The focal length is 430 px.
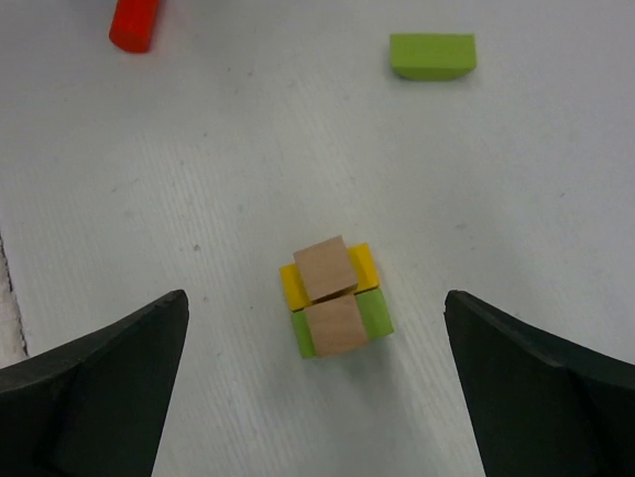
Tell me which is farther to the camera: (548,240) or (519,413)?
(548,240)

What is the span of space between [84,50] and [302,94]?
0.156 metres

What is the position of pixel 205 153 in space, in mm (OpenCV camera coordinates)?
(-71, -54, 275)

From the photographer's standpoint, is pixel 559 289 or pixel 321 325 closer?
pixel 321 325

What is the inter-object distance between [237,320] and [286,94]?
0.484 ft

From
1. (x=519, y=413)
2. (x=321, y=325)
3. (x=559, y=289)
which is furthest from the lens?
(x=559, y=289)

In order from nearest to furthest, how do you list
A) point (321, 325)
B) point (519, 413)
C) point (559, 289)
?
point (519, 413), point (321, 325), point (559, 289)

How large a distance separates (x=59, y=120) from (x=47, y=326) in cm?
13.4

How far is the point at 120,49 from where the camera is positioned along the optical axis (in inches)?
11.71

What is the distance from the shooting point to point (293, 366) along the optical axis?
0.240 metres

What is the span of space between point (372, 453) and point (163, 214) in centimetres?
18.2

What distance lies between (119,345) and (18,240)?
219 millimetres

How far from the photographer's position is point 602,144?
26.2 cm

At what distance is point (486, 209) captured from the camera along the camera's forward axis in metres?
0.258

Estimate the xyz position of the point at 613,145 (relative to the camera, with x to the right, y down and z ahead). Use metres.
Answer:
(0.183, -0.057, 0.262)

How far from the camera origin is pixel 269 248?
0.258 meters

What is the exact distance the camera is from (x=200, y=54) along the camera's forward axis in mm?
294

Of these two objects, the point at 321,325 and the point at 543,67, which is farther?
the point at 543,67

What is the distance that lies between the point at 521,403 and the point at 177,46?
0.298 m

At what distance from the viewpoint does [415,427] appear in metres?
0.229

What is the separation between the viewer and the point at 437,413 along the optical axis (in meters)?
0.231

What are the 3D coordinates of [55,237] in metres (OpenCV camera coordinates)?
(-0.160, -0.001, 0.265)

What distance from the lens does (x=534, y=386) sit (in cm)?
8.7
